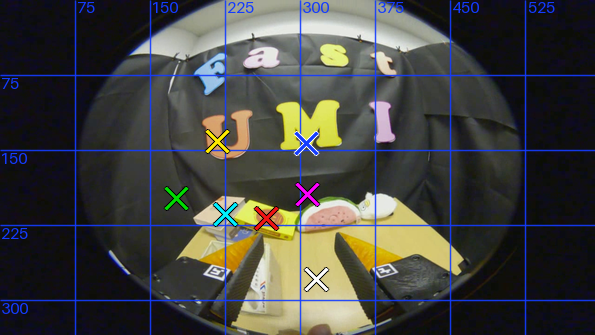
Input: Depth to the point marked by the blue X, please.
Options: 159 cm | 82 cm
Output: 82 cm
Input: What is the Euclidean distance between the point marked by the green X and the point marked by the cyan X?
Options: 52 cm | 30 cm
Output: 52 cm
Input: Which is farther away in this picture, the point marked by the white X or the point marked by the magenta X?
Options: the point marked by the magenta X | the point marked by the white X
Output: the point marked by the magenta X
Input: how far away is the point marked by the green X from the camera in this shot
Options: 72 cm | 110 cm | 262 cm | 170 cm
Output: 72 cm
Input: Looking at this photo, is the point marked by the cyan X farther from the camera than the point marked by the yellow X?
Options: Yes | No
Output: No
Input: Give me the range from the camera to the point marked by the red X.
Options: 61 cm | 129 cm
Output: 61 cm
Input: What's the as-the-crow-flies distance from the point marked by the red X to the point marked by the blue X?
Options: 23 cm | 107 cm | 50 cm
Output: 50 cm
